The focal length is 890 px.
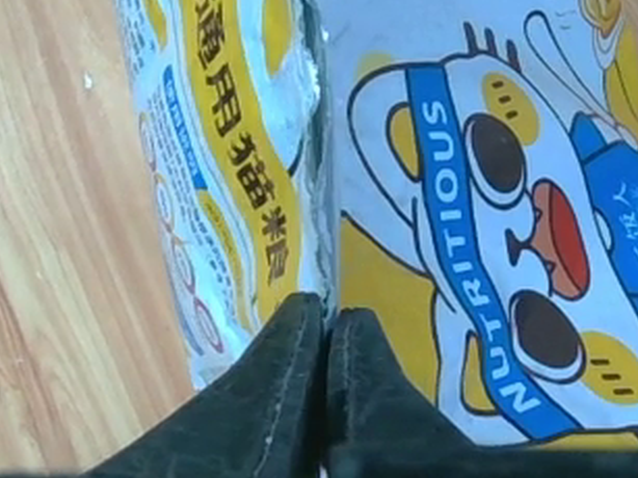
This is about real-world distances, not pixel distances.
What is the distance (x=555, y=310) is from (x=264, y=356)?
135mm

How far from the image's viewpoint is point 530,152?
0.244 metres

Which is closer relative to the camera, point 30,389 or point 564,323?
point 564,323

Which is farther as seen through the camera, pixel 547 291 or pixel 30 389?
pixel 30 389

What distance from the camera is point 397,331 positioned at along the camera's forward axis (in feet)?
0.639

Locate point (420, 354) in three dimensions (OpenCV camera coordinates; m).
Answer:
(0.023, 0.025, 0.197)

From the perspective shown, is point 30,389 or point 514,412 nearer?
point 514,412

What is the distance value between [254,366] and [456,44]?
14.8cm

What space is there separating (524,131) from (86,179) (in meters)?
0.237

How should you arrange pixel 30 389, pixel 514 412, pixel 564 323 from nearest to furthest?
pixel 514 412
pixel 564 323
pixel 30 389

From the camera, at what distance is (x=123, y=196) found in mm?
416

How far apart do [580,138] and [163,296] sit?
219mm

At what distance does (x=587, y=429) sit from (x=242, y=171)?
10.2 cm

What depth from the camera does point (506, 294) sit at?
8.88 inches

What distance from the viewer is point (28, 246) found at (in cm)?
41.5

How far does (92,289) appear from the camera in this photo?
414mm

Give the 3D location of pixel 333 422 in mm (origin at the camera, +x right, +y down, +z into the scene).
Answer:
(2, 21, 101)

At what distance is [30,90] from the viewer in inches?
16.47

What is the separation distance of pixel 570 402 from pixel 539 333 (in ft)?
0.065

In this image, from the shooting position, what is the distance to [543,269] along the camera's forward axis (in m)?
0.239

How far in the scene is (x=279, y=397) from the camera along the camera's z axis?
4.09 inches

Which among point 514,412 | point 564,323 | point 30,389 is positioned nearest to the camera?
point 514,412

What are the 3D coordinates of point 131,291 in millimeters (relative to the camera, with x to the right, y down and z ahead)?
(-85, 24, 414)
